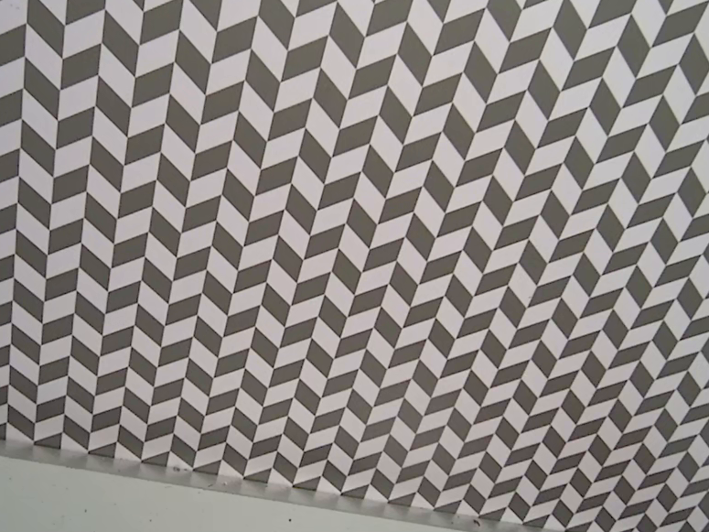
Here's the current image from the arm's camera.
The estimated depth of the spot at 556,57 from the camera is 46.5 centimetres.
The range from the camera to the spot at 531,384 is 58.6 centimetres.
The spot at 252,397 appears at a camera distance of 53.7 centimetres.
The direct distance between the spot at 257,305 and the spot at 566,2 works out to 29.2 centimetres.
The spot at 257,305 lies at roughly 50.0 centimetres from the camera.
